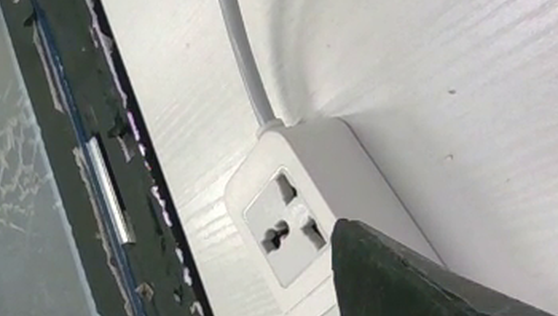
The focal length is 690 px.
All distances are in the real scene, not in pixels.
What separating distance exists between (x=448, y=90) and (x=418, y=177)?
32 mm

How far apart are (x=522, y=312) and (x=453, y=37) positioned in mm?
141

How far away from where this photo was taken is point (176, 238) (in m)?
0.363

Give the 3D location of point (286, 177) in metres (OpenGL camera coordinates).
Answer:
(0.001, -0.007, -0.252)

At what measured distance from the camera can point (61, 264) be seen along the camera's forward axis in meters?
0.472

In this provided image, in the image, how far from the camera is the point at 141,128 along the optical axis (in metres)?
0.378

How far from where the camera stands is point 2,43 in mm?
502

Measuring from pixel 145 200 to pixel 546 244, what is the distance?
0.726ft

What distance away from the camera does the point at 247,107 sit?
0.305 meters

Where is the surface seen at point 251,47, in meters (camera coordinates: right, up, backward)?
(-0.012, 0.044, -0.280)

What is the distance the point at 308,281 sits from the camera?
24.7cm

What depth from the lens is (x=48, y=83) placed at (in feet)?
1.472

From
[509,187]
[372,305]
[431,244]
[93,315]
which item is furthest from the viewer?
[93,315]

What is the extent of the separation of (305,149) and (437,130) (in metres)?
0.043

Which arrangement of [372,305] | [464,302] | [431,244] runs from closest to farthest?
[464,302] → [372,305] → [431,244]

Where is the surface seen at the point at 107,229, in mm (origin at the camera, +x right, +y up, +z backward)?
(-105, -43, -410)

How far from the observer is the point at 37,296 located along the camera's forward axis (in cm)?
51.6

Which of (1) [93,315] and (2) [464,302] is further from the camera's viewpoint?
(1) [93,315]

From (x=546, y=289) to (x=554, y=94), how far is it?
5.7cm

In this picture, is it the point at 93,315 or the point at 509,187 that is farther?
the point at 93,315

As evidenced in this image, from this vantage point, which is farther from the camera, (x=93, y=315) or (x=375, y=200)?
(x=93, y=315)

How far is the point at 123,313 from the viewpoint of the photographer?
0.411 meters

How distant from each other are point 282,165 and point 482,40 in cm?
7.5
